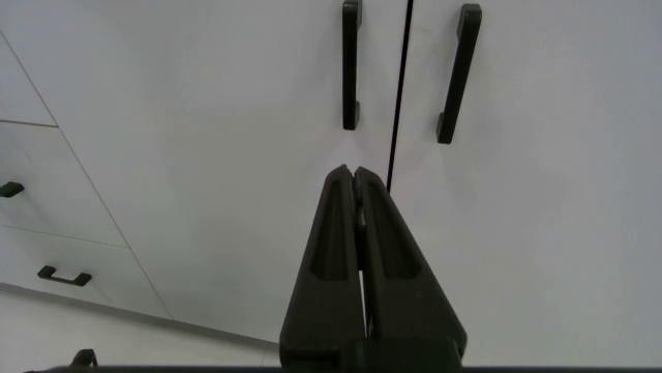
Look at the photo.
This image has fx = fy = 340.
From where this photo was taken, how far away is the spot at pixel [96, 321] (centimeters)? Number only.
76.5
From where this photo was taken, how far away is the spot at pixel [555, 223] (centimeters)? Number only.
29.5
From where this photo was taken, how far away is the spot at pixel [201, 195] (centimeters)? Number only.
38.2
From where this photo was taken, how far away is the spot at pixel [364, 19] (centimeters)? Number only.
22.3
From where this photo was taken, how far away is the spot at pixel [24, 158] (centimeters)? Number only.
41.8
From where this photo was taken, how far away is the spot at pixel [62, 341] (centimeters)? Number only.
73.8
